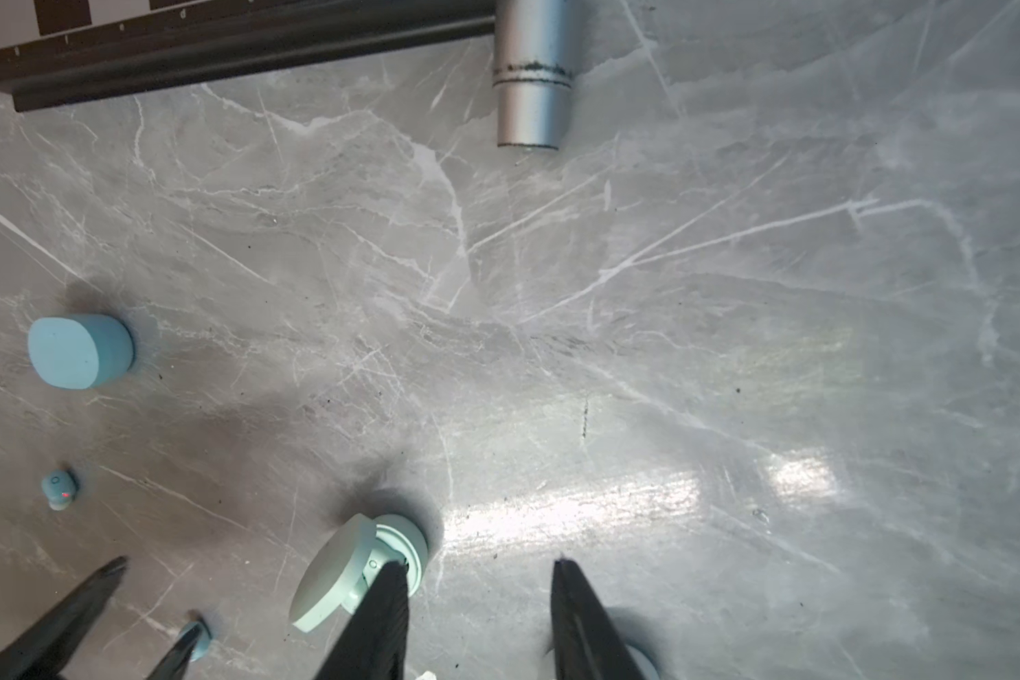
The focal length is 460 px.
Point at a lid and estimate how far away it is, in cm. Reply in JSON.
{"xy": [336, 569], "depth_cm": 20.9}
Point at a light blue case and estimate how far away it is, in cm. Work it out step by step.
Pixel: (79, 348)
Opposite edges: (29, 356), (133, 347)
Apparent size = sqrt((133 - 29)^2 + (356 - 347)^2) = 104 px
Actual size: about 6.2 cm
Depth = focal length * actual size / apparent size = 460 * 6.2 / 104 = 27.4 cm
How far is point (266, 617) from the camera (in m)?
0.291
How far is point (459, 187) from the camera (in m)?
0.211
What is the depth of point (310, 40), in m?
0.209
